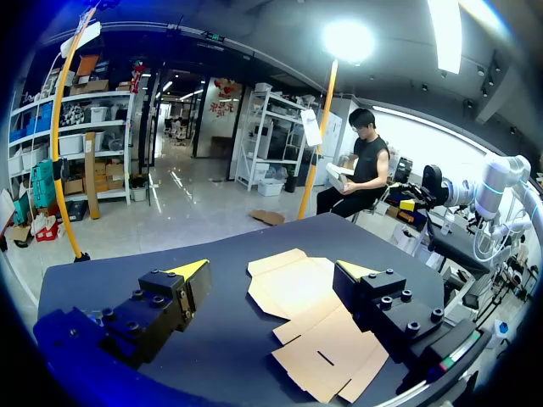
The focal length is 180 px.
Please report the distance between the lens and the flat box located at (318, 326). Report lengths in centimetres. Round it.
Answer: 28
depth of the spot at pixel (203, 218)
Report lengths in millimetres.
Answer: 2003
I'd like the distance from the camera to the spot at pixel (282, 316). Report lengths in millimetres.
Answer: 292
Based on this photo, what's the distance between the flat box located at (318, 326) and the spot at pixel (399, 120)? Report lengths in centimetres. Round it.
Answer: 522
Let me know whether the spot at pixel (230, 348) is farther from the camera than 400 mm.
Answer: no
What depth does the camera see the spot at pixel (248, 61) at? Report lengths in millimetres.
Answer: 2747
